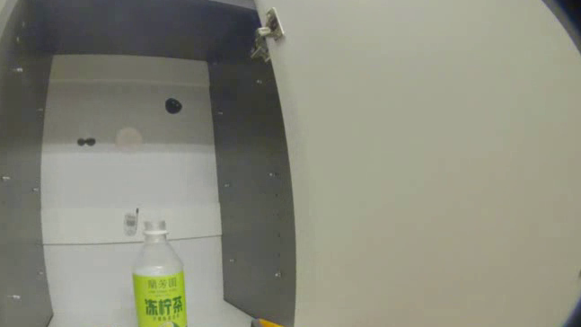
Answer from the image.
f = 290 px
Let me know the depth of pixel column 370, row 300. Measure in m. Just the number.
0.249

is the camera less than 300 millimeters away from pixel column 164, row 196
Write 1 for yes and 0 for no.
0

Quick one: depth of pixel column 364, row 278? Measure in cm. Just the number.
26.1

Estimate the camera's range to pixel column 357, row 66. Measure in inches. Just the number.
11.0

